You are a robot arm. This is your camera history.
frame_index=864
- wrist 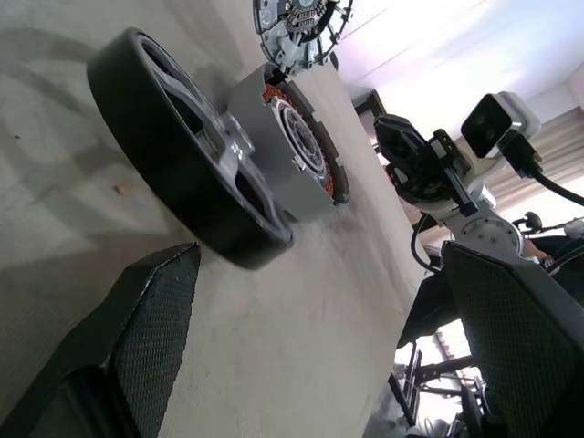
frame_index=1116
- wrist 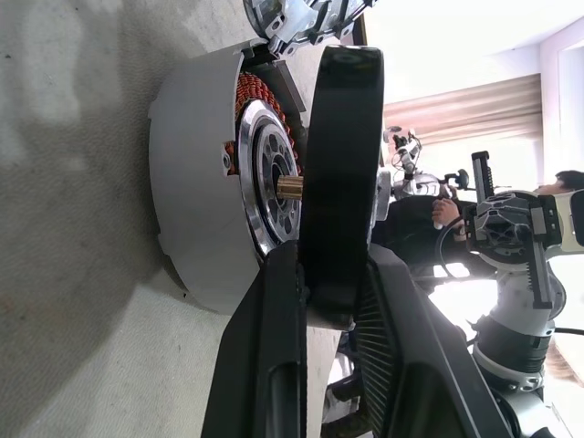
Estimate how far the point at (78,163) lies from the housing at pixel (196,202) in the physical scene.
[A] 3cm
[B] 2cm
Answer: A
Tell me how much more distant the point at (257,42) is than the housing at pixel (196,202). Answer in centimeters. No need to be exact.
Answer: 2cm
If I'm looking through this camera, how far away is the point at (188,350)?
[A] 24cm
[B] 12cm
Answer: B
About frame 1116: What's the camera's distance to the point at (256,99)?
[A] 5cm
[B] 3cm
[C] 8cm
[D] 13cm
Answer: D
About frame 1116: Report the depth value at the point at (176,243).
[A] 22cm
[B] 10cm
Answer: B
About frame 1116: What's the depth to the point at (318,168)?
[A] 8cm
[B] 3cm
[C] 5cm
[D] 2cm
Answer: A
